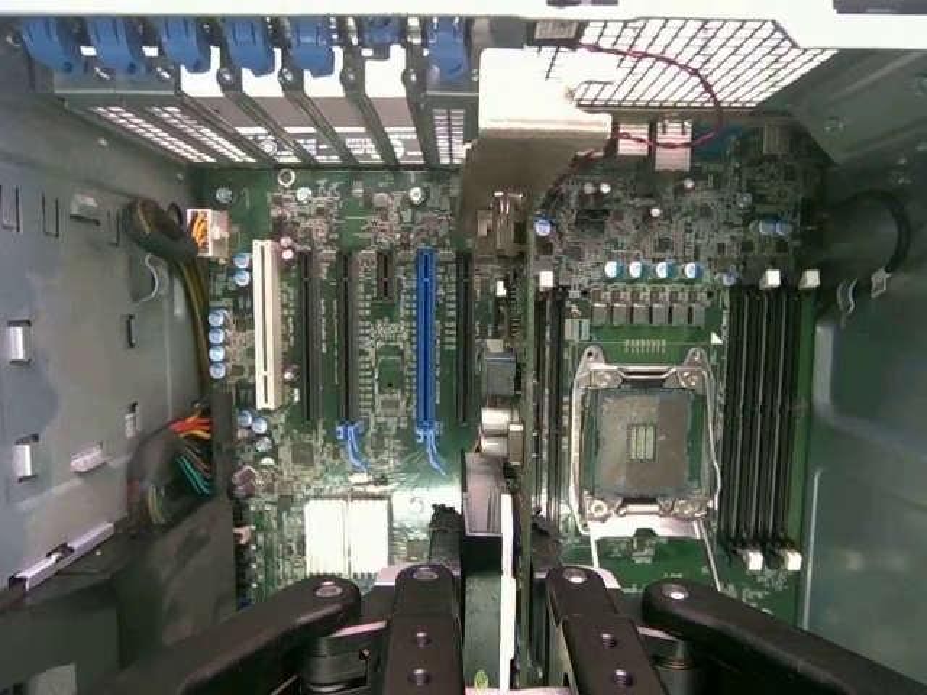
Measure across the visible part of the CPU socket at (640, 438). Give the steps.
Actual span ≈ 8.6 cm
Endpoints: (638, 525), (642, 365)
Apparent span = sqrt((642 - 638)^2 + (525 - 365)^2) = 160 px
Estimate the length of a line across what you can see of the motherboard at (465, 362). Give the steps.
Actual span ≈ 31.6 cm
Endpoints: (210, 354), (808, 375)
Apparent span = sqrt((808 - 210)^2 + (375 - 354)^2) = 598 px
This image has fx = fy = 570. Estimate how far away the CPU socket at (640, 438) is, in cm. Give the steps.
Depth = focal length * actual span / apparent span = 570 * 8.6 / 160 = 30.6 cm
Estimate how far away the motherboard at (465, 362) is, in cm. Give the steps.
Depth = focal length * actual span / apparent span = 570 * 31.6 / 598 = 30.1 cm
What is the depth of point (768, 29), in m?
0.175
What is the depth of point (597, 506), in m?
0.305
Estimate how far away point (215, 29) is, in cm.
17.8
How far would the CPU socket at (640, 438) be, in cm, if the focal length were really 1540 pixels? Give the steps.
Depth = focal length * actual span / apparent span = 1540 * 8.6 / 160 = 82.8 cm
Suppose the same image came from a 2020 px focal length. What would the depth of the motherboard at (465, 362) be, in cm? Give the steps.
Depth = focal length * actual span / apparent span = 2020 * 31.6 / 598 = 106.7 cm
